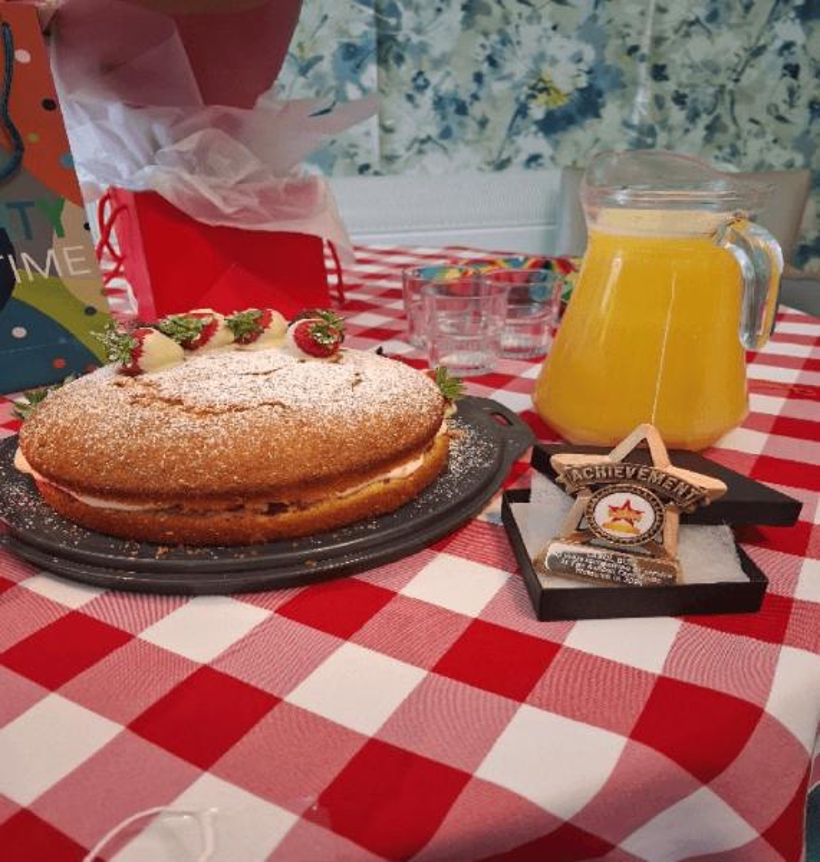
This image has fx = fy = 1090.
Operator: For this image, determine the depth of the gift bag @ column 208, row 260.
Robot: 0.857 m
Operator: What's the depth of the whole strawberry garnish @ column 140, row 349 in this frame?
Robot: 0.628 m
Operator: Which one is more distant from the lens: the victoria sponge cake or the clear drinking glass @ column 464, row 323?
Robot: The clear drinking glass
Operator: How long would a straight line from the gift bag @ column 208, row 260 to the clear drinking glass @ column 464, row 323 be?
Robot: 0.206 m
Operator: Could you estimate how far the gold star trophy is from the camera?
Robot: 0.531 m
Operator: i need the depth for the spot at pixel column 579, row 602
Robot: 0.506 m
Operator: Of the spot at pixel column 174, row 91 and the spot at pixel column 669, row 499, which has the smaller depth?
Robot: The spot at pixel column 669, row 499
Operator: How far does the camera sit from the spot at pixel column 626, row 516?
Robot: 0.530 m
